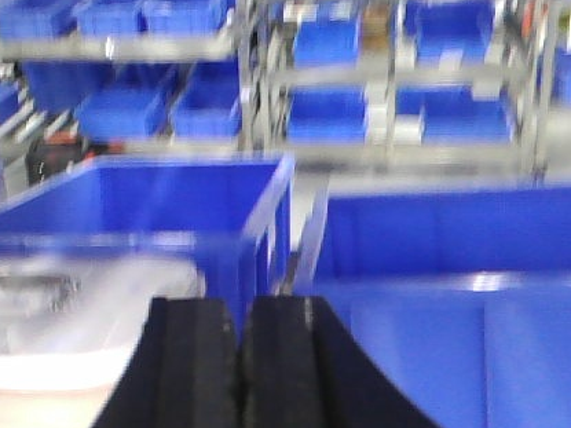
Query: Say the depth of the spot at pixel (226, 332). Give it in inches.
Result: 4.2
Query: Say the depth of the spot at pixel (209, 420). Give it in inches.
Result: 3.5
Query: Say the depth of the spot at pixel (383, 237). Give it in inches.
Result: 35.5
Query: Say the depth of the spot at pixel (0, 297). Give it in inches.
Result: 21.3
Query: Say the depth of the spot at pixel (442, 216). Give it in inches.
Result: 35.2
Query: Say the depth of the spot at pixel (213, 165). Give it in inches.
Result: 41.3
